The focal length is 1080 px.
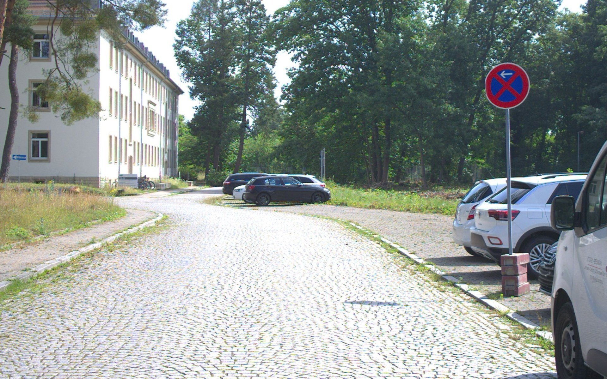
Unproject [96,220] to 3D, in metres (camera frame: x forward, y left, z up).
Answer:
(29.33, 5.54, -0.93)

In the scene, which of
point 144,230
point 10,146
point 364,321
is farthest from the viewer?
point 10,146

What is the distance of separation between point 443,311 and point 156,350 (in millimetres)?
4405

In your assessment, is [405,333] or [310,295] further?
[310,295]

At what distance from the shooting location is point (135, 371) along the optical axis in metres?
8.38

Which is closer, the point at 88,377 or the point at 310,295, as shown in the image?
the point at 88,377

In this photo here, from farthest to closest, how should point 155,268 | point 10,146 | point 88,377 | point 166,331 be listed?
point 10,146, point 155,268, point 166,331, point 88,377

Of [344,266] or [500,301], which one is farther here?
[344,266]

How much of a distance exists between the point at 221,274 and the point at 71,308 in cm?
400

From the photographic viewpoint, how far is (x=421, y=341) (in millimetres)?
10178

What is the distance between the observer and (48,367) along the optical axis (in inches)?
336

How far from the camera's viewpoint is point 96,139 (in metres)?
76.3

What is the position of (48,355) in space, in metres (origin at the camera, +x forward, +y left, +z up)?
(9.07, 2.12, -1.41)

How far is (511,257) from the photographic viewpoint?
15872 millimetres

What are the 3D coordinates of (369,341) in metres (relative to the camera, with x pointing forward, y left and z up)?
(10.00, -0.63, -1.43)

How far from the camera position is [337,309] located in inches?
479

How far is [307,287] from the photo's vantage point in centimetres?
1459

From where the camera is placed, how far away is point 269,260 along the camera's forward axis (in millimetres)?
18703

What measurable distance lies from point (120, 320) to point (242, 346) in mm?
2047

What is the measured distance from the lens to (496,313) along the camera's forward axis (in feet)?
42.4

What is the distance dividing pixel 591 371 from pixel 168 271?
1007 centimetres

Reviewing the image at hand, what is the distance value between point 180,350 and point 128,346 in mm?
531

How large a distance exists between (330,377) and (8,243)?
1274 cm
